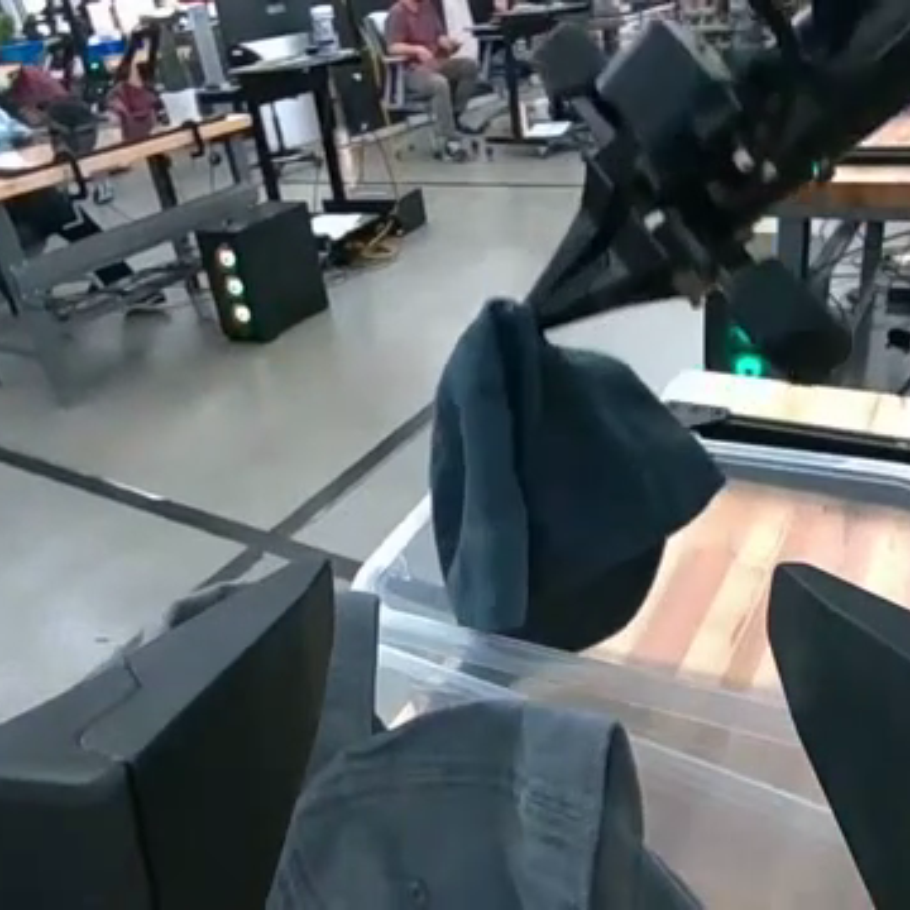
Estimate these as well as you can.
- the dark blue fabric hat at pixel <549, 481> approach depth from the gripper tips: 10 inches
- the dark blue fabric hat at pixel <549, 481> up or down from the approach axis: down
